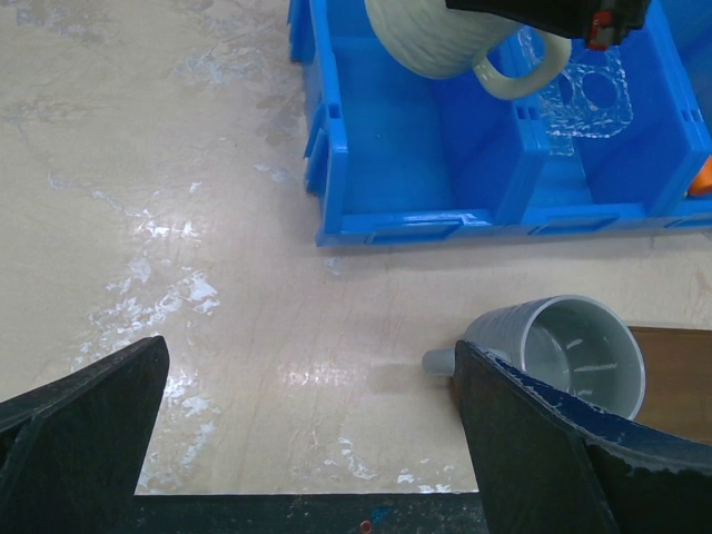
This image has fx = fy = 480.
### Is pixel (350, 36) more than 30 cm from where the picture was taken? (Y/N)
Y.

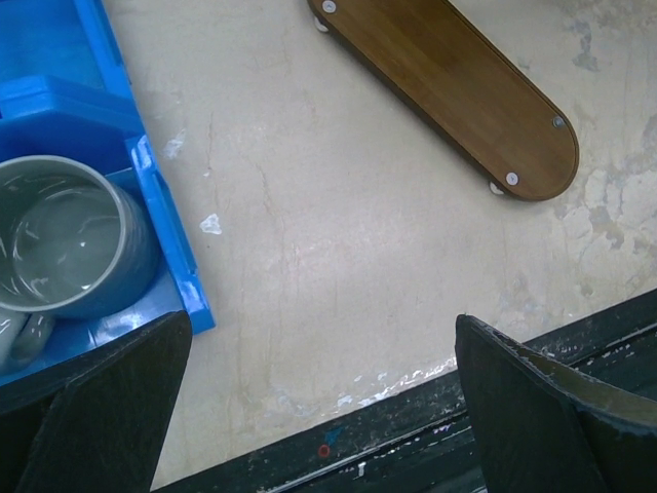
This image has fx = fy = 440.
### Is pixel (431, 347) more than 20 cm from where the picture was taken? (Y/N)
Y.

